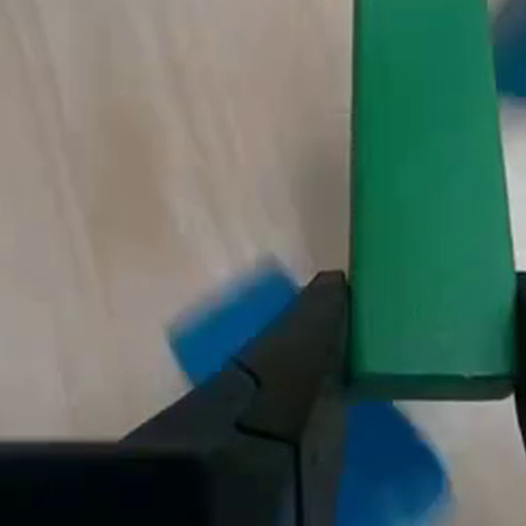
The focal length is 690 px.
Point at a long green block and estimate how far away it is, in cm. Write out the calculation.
Position in the image: (432, 267)
Edges: (353, 185), (505, 185)
Apparent size = 505 - 353 = 152 px
True size ≈ 2.3 cm
Depth = focal length * true size / apparent size = 690 * 2.3 / 152 = 10.4 cm
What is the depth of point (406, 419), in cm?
13.3
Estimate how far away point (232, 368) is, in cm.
7.2
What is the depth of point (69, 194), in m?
0.159
